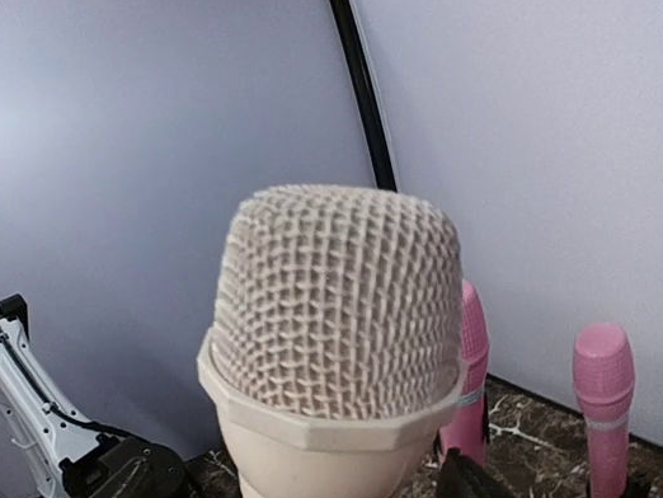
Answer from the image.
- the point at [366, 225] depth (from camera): 0.067 metres.
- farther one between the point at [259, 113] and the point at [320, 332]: The point at [259, 113].
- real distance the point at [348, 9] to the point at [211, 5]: 0.289 metres.
